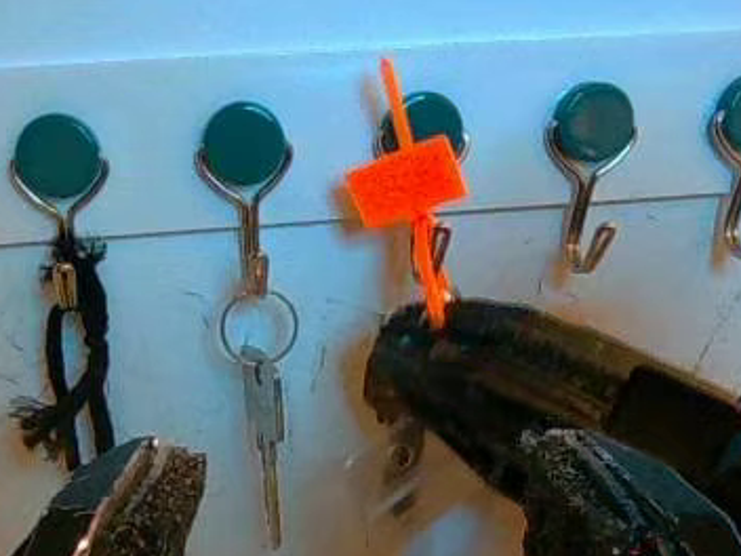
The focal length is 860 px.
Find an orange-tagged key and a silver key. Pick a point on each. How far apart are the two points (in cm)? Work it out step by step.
Orange-tagged key: pixel (396, 188), depth ≈ 19.2 cm
Silver key: pixel (266, 409), depth ≈ 20.7 cm
Offset in the image plane ≈ 5.8 cm
Depth offset = 20.7 − 19.2 = 1.5 cm
Total distance = √(offset in the image plane² + depth offset²) = √(5.8² + 1.5²) = 6.0 cm
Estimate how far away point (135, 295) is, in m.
0.202
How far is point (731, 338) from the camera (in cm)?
23.0
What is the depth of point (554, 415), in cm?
16.1
